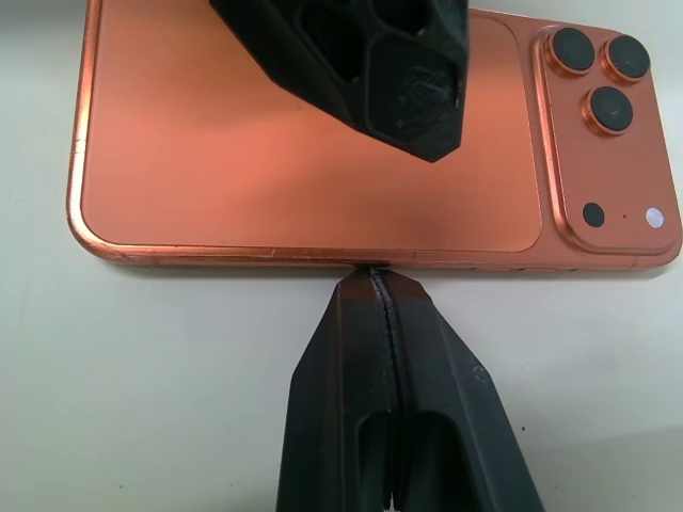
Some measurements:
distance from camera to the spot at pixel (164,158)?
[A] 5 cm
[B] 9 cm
B
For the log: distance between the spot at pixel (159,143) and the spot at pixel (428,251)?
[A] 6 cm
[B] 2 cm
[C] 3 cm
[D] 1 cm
A
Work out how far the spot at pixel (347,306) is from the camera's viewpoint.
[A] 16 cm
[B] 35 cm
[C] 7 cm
C
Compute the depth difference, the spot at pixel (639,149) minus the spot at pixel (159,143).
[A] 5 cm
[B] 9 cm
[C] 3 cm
C
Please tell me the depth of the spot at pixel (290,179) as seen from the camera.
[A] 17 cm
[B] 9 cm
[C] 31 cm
B
